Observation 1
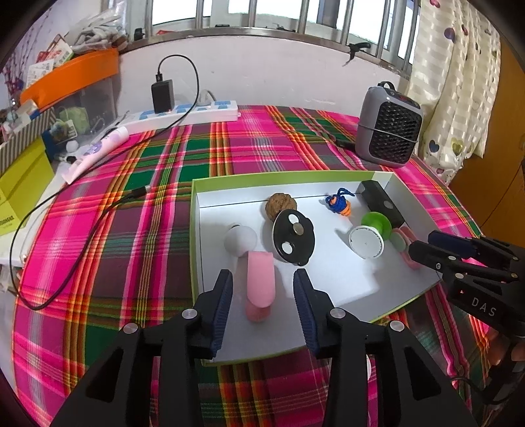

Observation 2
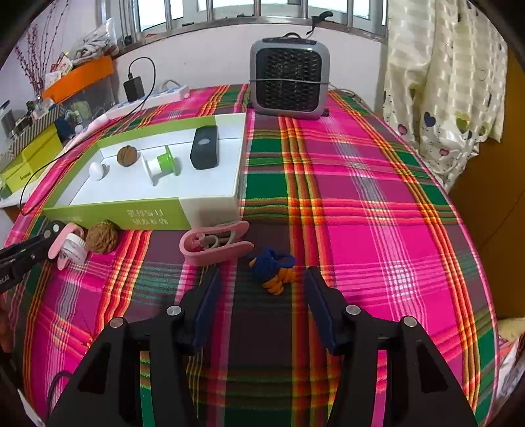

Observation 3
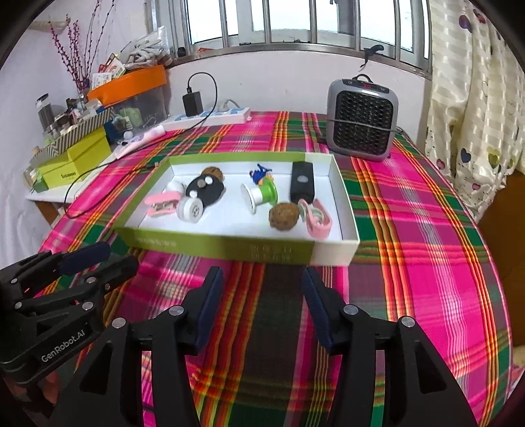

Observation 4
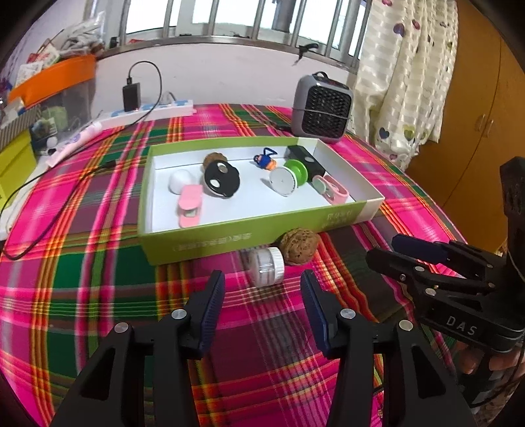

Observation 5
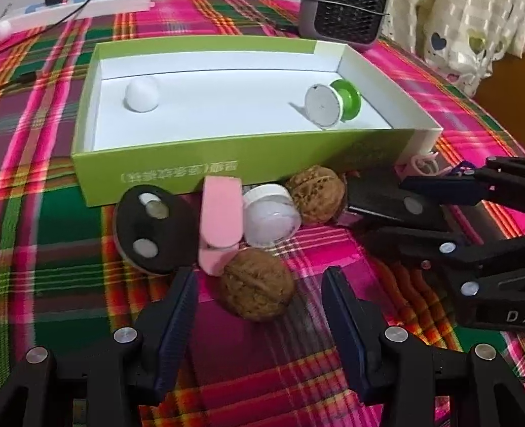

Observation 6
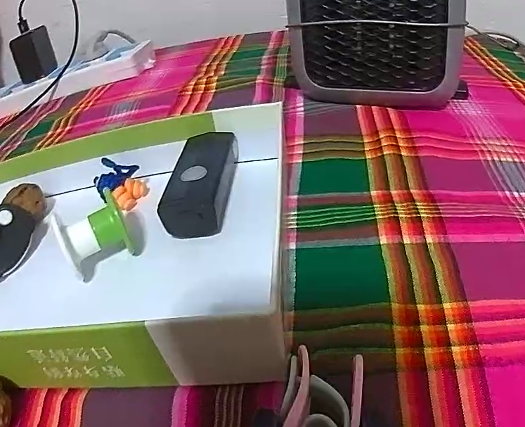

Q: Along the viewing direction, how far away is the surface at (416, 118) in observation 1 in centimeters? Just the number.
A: 22.1
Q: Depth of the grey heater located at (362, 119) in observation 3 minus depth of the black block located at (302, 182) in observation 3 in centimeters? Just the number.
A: 3.4
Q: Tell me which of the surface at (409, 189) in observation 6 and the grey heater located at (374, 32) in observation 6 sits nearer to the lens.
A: surface at (409, 189) in observation 6
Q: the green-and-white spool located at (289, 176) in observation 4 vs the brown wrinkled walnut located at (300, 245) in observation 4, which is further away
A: green-and-white spool
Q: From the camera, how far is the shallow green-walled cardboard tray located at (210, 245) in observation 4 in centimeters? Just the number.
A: 14.3
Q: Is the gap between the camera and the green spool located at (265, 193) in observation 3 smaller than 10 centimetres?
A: Nope
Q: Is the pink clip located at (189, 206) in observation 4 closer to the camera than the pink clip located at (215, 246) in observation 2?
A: Nope
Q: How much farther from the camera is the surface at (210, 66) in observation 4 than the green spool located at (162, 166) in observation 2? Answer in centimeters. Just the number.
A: 28.5
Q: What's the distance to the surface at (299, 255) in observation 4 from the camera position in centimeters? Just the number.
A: 14.6
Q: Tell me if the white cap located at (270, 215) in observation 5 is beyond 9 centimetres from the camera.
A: Yep
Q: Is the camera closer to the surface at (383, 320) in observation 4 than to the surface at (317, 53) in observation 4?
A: Yep
